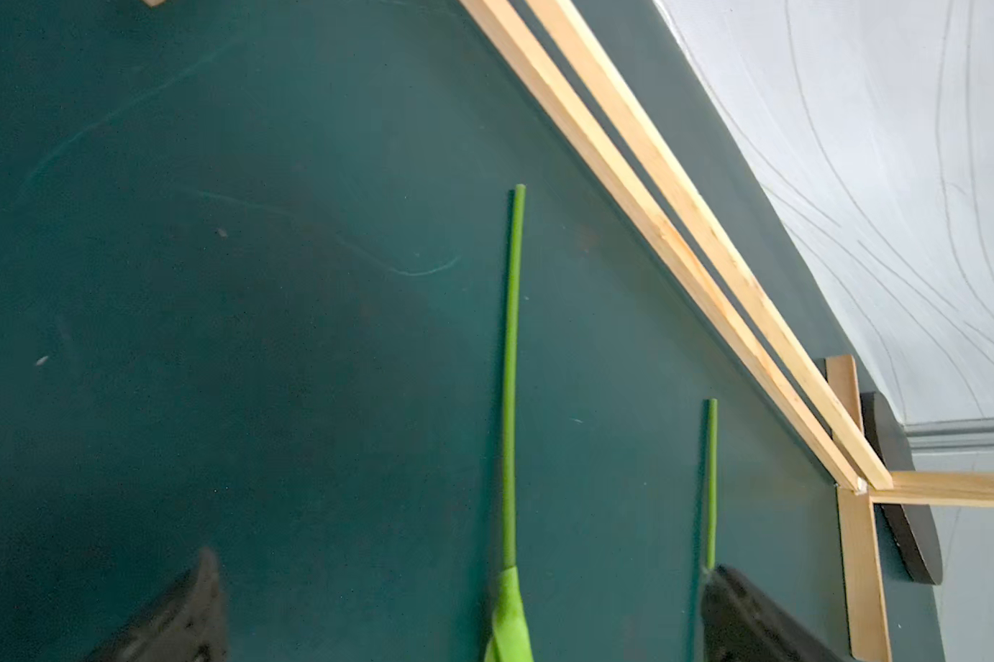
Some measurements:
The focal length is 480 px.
Up or down, going by the wrist camera, to point the end effector at the green stem at 519,193? -> up
how far left or right do the fingers have to go to be in line with the green stem at 519,193
Answer in mm. Positive means right. -> +26
